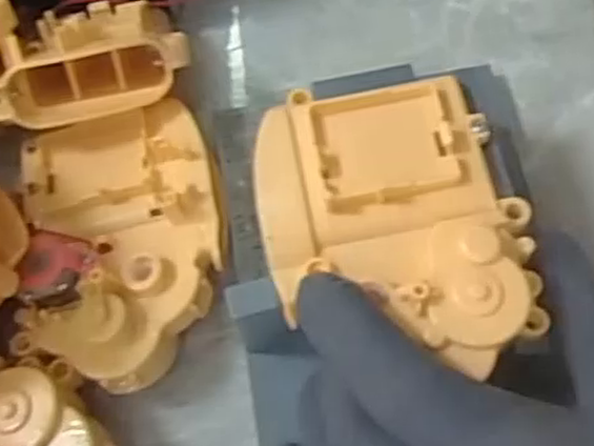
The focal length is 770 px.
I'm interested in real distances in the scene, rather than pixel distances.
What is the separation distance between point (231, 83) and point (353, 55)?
0.168 ft

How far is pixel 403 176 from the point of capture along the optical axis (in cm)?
22.8

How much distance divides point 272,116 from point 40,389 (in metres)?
0.110

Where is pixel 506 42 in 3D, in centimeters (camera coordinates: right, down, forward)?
(8.4, -7.3, 31.3)

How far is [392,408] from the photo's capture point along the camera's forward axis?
190 millimetres

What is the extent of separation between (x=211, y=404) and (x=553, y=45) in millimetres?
193

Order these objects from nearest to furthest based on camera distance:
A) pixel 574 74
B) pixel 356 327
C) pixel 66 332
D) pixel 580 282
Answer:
1. pixel 356 327
2. pixel 580 282
3. pixel 66 332
4. pixel 574 74

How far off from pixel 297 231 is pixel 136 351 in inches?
2.59

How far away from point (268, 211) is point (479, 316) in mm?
68

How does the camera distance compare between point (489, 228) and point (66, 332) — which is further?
point (66, 332)

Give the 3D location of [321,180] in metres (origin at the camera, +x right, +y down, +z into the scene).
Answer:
(0.007, -0.013, 0.230)

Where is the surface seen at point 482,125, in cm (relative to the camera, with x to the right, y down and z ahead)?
(5.6, -2.9, 23.4)

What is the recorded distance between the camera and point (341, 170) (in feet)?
0.758

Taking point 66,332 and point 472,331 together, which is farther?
point 66,332

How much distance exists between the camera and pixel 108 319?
0.236 m

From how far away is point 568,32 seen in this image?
312mm

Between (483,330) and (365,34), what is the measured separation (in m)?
0.159

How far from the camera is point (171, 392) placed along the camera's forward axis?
268mm

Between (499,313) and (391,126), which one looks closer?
(499,313)

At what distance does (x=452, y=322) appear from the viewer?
0.671 ft

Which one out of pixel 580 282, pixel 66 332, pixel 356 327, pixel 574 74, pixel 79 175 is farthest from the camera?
pixel 574 74

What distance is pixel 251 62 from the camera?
317mm

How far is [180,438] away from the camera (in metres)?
0.262
